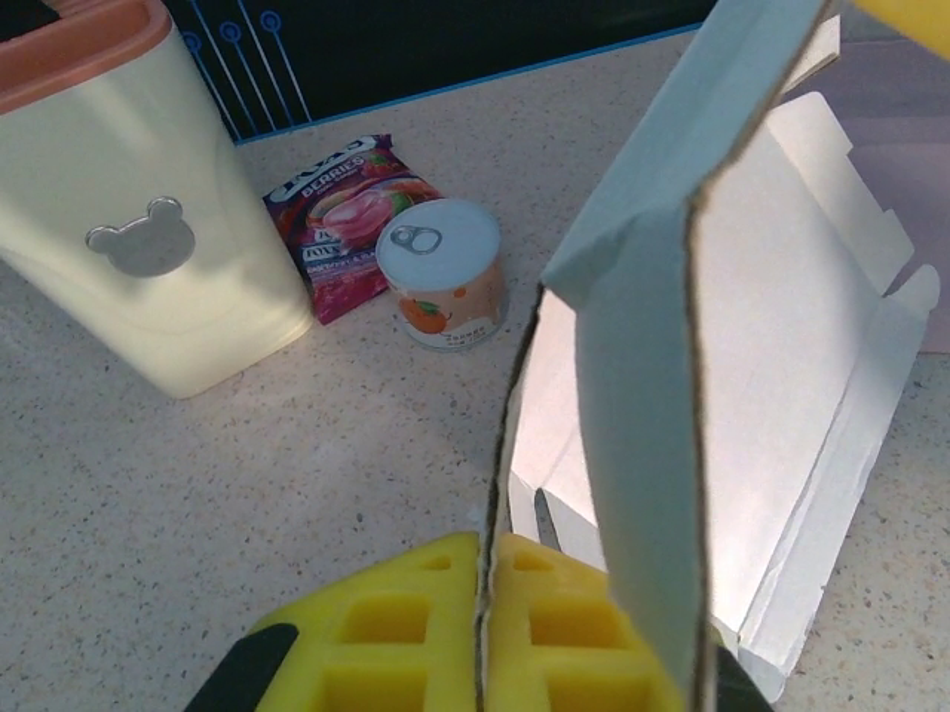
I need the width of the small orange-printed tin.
about 6.6 cm
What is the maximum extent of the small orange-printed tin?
about 9.3 cm
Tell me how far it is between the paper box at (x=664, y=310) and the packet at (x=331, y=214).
about 39.3 cm
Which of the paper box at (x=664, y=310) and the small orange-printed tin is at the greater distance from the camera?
the small orange-printed tin
